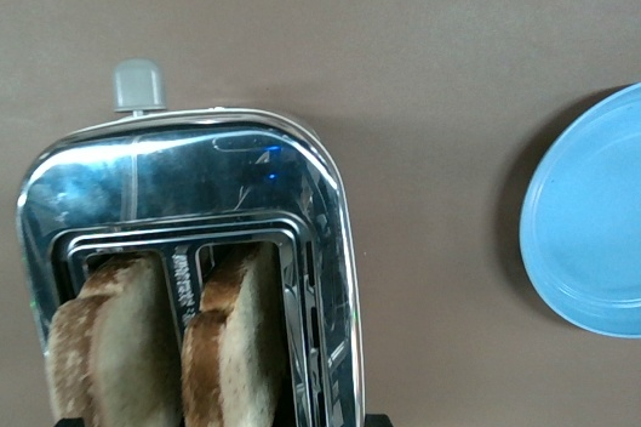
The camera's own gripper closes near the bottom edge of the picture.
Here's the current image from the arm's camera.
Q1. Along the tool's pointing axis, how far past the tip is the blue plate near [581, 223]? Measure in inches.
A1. about 8.1 inches

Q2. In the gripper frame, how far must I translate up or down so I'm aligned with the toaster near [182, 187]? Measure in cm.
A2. up by 8.4 centimetres

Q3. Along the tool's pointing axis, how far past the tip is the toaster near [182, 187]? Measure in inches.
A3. about 1.6 inches

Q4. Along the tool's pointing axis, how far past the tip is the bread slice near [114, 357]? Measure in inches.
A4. about 1.2 inches

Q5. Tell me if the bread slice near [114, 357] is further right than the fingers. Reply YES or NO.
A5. NO

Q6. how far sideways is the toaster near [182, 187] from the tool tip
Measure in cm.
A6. left by 2.1 centimetres

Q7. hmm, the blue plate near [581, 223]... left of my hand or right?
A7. right

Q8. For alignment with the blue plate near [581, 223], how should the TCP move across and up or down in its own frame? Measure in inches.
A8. right by 10.3 inches, up by 2.5 inches

